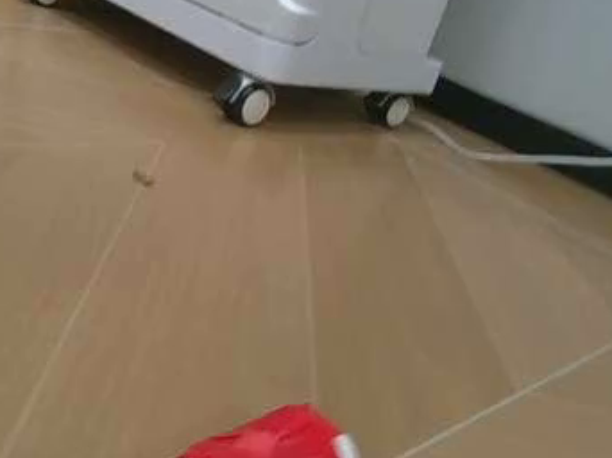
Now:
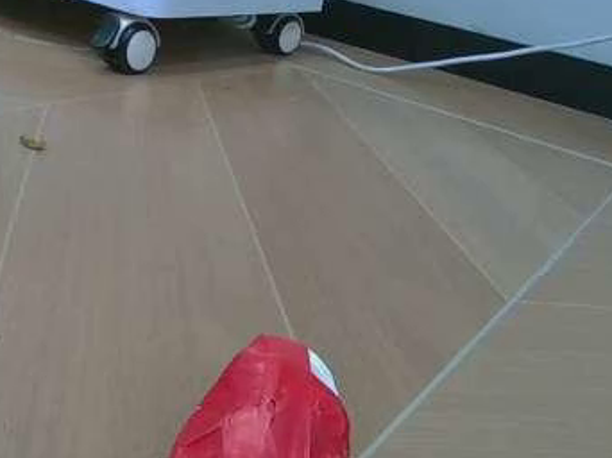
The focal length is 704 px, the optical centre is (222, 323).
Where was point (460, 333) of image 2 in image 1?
[463, 409]
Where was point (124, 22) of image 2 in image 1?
[245, 81]
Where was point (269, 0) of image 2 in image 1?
[382, 79]
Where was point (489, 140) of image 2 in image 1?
[561, 241]
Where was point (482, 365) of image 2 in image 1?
[472, 439]
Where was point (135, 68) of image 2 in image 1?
[247, 122]
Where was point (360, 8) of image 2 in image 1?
[472, 95]
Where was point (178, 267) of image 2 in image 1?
[236, 306]
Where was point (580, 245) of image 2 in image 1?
[611, 355]
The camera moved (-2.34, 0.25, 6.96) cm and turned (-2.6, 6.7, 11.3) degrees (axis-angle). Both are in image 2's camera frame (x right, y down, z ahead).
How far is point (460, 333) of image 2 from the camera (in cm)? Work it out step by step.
Match in image 1: (463, 409)
Lens distortion: small
Without the rotation = (463, 409) rotated by (2.6, -6.7, -11.3) degrees = (383, 335)
Shift in x = 383 − 460 = -77 px
Pixels from centre = 383 − 222 = 161 px
Depth = (focal length × move right − pixels from centre × move ahead) ÷ shift = (704 × (-2.34) − 161 × 6.96) ÷ (-77) = (-1647.36 − 1120.56) ÷ (-77) = -2767.92 ÷ (-77) = 35.9 cm
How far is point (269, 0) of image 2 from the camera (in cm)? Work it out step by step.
Match in image 1: (382, 79)
Lens distortion: small
Without the rotation = (382, 79) rotated by (2.6, -6.7, -11.3) degrees = (246, 28)
Shift in y = 28 − 0 = 28 px
Pixels from centre = 28 − 323 = -295 px
Depth = (focal length × move down − pixels from centre × move ahead) ÷ shift = (704 × 0.25 − (-295) × 6.96) ÷ 28 = (176 − (-2053.2)) ÷ 28 = 2229.2 ÷ 28 = 79.6 cm
